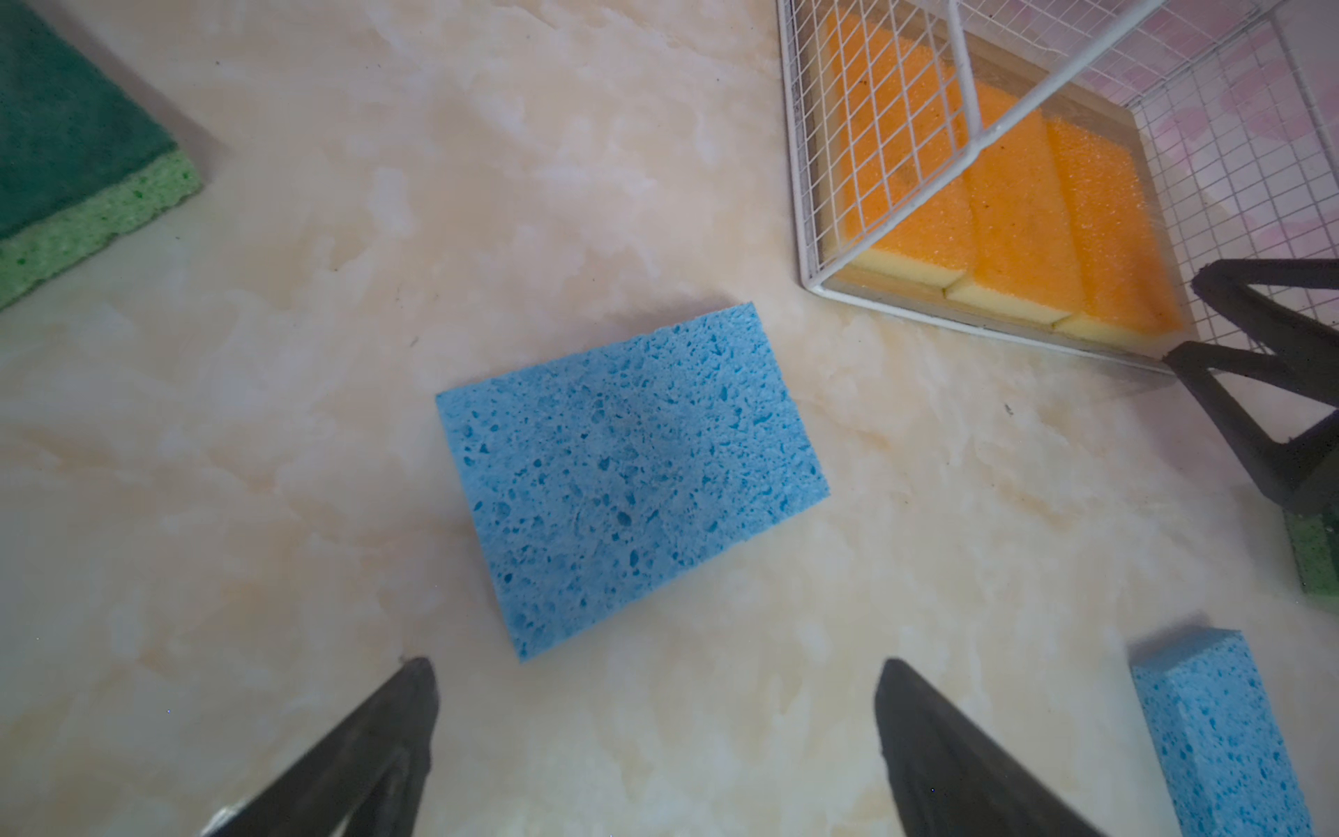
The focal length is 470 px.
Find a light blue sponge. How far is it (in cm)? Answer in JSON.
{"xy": [630, 471], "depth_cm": 15.1}
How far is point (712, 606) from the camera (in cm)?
16.6
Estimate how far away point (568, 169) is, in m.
0.189
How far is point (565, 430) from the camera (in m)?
0.147
